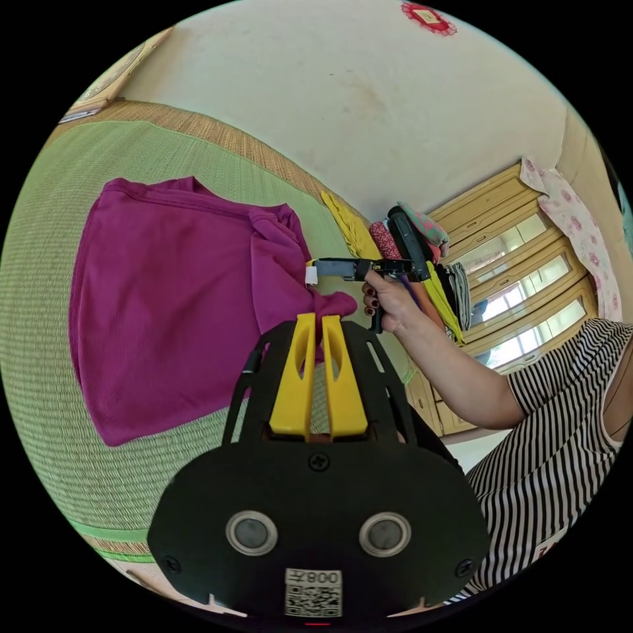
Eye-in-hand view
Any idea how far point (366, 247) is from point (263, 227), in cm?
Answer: 59.8 centimeters.
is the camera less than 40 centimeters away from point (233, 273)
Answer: Yes.
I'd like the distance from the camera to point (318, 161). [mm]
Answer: 729 millimeters.
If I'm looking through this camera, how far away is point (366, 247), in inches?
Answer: 30.8 inches.
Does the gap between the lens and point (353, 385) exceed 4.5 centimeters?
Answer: Yes.
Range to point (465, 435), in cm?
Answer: 105.9 centimeters.
